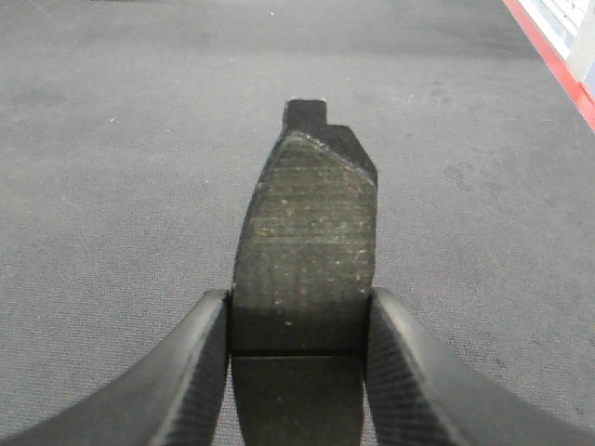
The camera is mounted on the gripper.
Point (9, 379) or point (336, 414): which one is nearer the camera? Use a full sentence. Looking at point (9, 379) and point (336, 414), the camera sits closer to point (336, 414).
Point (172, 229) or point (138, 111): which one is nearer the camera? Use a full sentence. Looking at point (172, 229) and point (138, 111), the camera sits closer to point (172, 229).
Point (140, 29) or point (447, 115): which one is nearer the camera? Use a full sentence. Looking at point (140, 29) and point (447, 115), the camera sits closer to point (447, 115).
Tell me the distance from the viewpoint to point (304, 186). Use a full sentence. The distance between the camera and point (304, 186) comes out to 113 mm.
